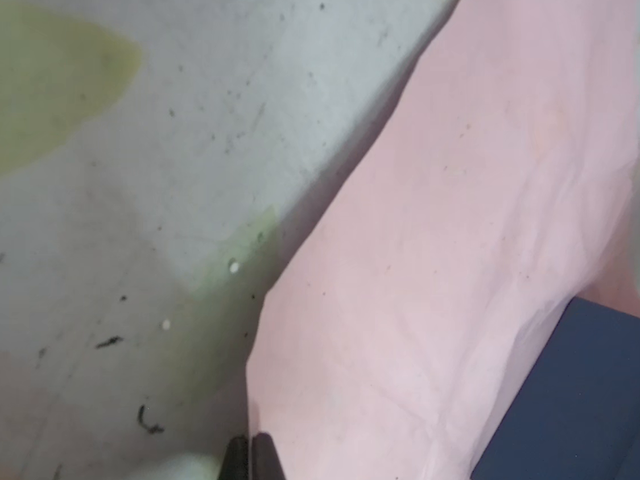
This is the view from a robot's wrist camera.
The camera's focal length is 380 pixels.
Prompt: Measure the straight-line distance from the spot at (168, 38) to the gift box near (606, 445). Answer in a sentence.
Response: Measured point to point, the spot at (168, 38) and the gift box near (606, 445) are 25.9 centimetres apart.

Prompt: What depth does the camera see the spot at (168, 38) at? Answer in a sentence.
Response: The camera is separated from the spot at (168, 38) by 6.5 centimetres.

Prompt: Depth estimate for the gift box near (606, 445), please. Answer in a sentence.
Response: The camera sees the gift box near (606, 445) at a depth of 21.7 centimetres.

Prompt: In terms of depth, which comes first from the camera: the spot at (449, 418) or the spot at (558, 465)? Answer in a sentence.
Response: Of the spot at (449, 418) and the spot at (558, 465), nearest the camera position is the spot at (449, 418).

